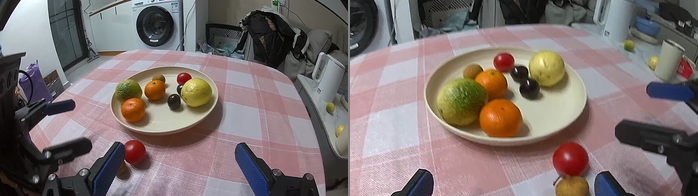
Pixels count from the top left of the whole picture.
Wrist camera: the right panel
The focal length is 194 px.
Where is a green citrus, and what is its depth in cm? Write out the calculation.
Location: (461, 101)
Endpoints: (439, 90), (480, 111)
Apparent span = sqrt((480 - 439)^2 + (111 - 90)^2) = 46 px
True span: about 4.4 cm
Depth = focal length * true span / apparent span = 194 * 4.4 / 46 = 18.6 cm
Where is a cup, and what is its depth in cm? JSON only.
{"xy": [667, 60], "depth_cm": 45.4}
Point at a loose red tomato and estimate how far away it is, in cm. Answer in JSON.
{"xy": [570, 158], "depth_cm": 15.1}
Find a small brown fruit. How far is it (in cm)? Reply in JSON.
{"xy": [571, 189], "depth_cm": 13.2}
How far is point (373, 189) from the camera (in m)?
0.137
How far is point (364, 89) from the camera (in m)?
0.253
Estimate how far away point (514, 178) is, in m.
0.162
